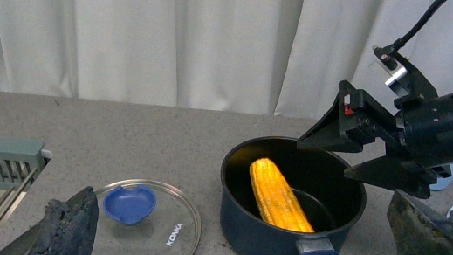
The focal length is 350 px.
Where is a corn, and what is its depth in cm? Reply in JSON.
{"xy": [281, 211], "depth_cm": 39.6}
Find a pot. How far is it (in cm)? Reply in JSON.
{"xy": [332, 200], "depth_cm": 47.1}
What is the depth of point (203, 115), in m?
0.698
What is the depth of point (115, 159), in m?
0.569
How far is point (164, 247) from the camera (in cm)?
42.5
